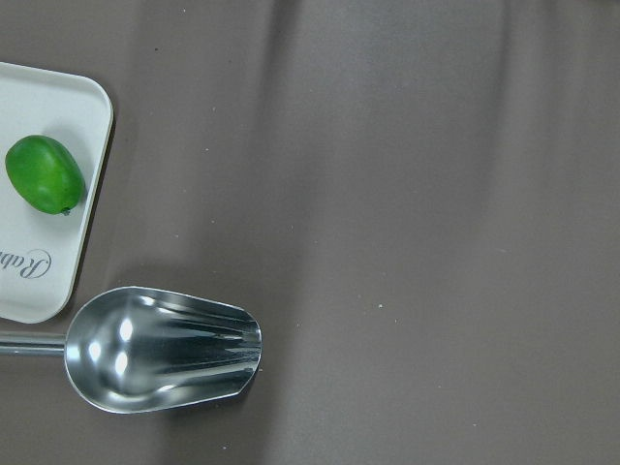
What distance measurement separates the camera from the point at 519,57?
1.243 feet

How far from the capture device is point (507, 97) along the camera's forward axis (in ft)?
1.238

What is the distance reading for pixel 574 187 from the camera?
0.369 meters

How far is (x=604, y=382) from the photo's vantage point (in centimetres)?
35.7

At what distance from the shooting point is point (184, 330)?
36.4 cm

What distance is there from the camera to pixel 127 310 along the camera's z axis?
360mm

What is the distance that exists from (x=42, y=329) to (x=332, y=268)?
0.846 feet

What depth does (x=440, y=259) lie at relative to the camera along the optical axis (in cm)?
37.3

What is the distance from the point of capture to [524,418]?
1.180 ft

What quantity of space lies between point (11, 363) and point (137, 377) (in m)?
0.128

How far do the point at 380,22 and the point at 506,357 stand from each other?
11.90 inches

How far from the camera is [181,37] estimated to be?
0.402 meters

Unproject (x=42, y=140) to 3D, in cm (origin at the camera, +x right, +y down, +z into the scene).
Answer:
(-22.1, -7.4, 36.7)

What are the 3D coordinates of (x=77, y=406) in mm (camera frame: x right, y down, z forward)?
(-203, 152, 387)

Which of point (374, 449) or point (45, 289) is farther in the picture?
point (45, 289)

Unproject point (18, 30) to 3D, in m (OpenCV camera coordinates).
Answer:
(-0.272, -0.187, 0.414)

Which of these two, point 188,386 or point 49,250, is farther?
point 49,250

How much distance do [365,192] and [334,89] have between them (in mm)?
94

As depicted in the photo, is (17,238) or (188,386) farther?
(17,238)

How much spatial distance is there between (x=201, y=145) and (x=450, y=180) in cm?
21.8

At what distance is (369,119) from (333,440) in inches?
10.66
